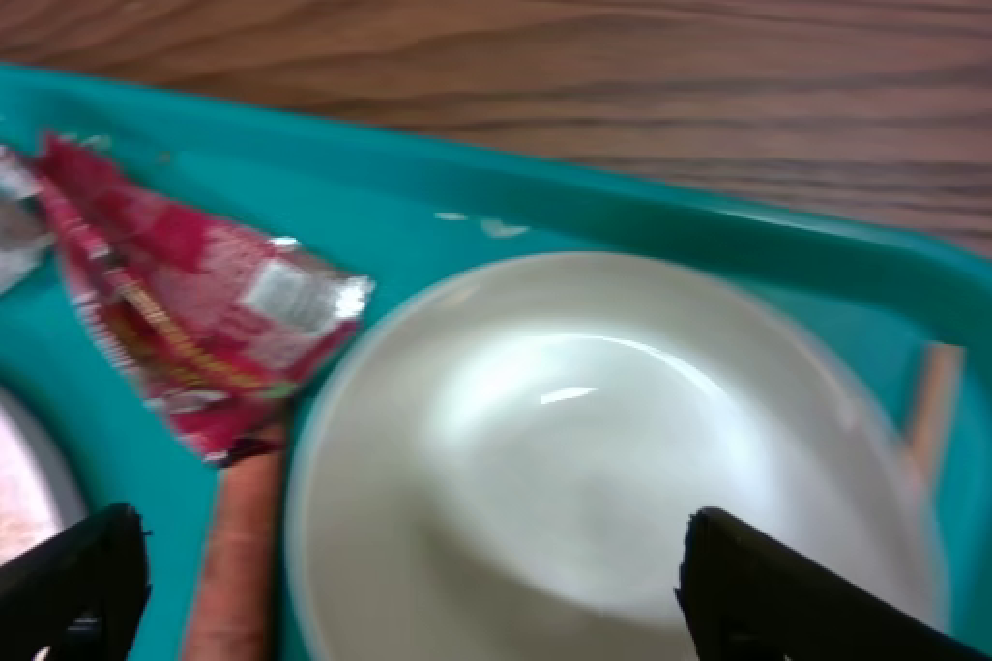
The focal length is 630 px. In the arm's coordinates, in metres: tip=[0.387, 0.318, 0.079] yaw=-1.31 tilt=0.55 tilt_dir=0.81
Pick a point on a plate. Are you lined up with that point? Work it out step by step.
Plate: at (583, 397)
Where the gripper would land: (504, 448)
Error right in the picture ~ 0.020 m
Error up in the picture ~ 0.014 m
Picture right, in the arm's axes = (cos(yaw), sin(yaw)) = (cos(-1.31), sin(-1.31)) = (0.258, -0.966)
Picture up, in the arm's axes = (-sin(yaw), cos(yaw)) = (0.966, 0.258)
Move = error right * picture right + error up * picture up = 0.020 * (0.258, -0.966) + 0.014 * (0.966, 0.258) = (0.019, -0.016) m
Goal = tip + move = (0.387, 0.318) + (0.019, -0.016) = (0.406, 0.302) m
Length of the move = sqrt(0.019**2 + (-0.016)**2) = 0.025 m
Lined up (within 0.02 m)? 0.025 >= 0.02, so no
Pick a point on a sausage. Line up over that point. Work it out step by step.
Sausage: at (231, 615)
Where the gripper would land: (504, 448)
Error right in the picture ~ -0.074 m
Error up in the picture ~ -0.048 m
Picture right, in the arm's axes = (cos(yaw), sin(yaw)) = (cos(-1.31), sin(-1.31)) = (0.258, -0.966)
Picture up, in the arm's axes = (-sin(yaw), cos(yaw)) = (0.966, 0.258)
Move = error right * picture right + error up * picture up = -0.074 * (0.258, -0.966) + (-0.048) * (0.966, 0.258) = (-0.065, 0.059) m
Goal = tip + move = (0.387, 0.318) + (-0.065, 0.059) = (0.322, 0.377) m
Length of the move = sqrt((-0.065)**2 + 0.059**2) = 0.088 m
Lined up before moving (within 0.02 m)? 0.088 >= 0.02, so no
